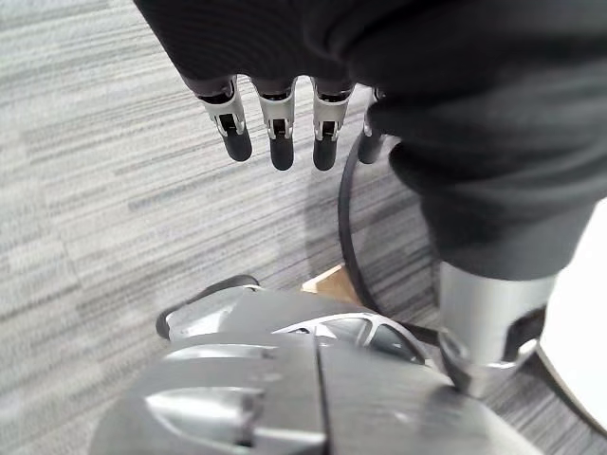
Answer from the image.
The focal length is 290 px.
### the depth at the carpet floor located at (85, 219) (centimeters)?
49.3cm.

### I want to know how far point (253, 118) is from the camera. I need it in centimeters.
57.9cm.

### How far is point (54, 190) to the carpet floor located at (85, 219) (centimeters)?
7.3cm.

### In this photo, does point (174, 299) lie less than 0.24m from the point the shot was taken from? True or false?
False.

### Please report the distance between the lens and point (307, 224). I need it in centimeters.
57.2cm.

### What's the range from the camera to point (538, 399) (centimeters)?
66.8cm.

